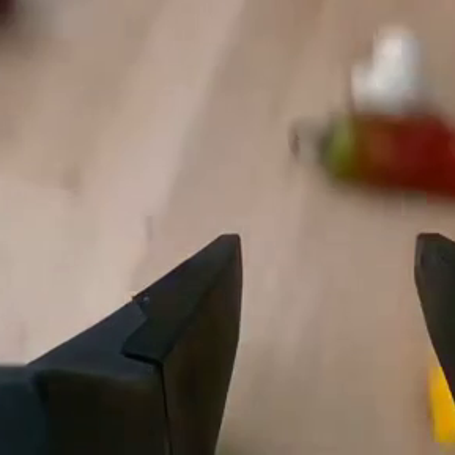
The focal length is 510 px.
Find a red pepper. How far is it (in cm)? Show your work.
Pixel: (395, 153)
Edge pixels: (427, 192), (437, 117)
Span in pixels = sqrt((437 - 427)^2 + (192 - 117)^2) = 76 px
Real span: about 4.2 cm
Depth = focal length * real span / span in pixels = 510 * 4.2 / 76 = 28.2 cm
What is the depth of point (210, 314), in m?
0.081
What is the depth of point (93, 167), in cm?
28.7
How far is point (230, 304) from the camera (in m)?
0.097
